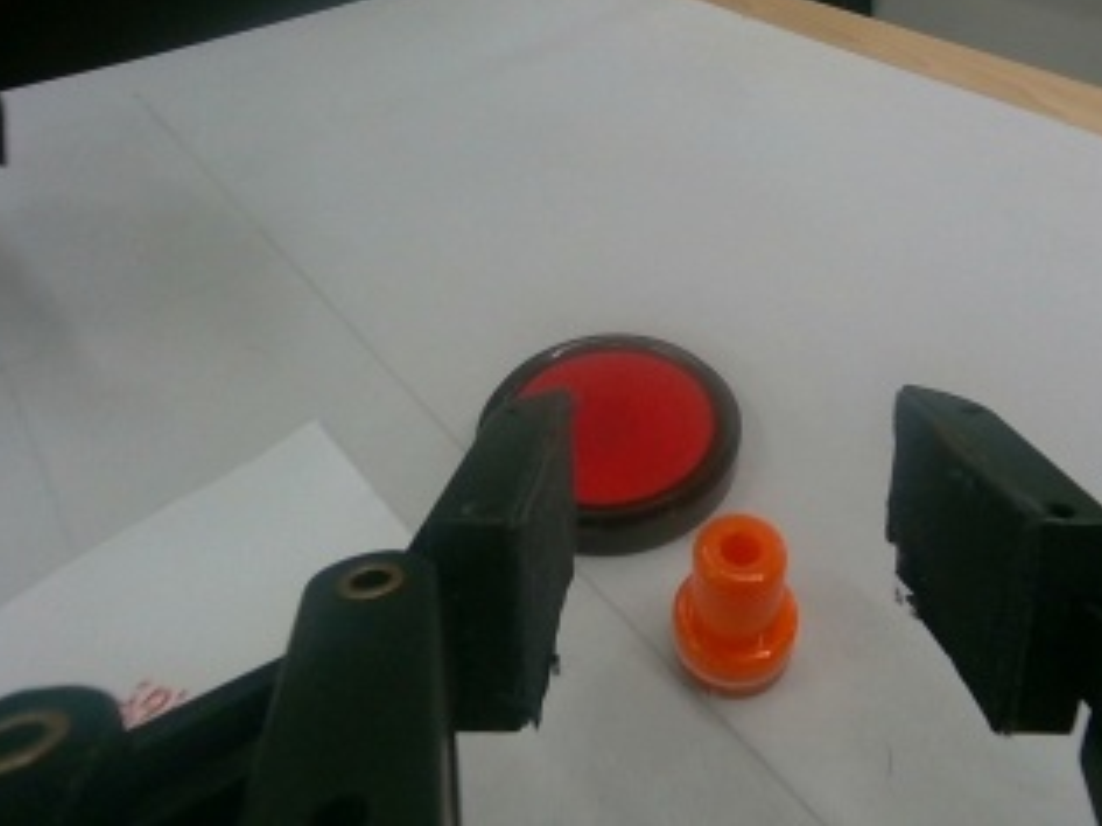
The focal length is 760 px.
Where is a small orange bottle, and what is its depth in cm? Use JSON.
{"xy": [732, 603], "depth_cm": 14.3}
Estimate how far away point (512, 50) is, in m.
0.412
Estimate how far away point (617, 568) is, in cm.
18.4
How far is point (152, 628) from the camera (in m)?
0.176
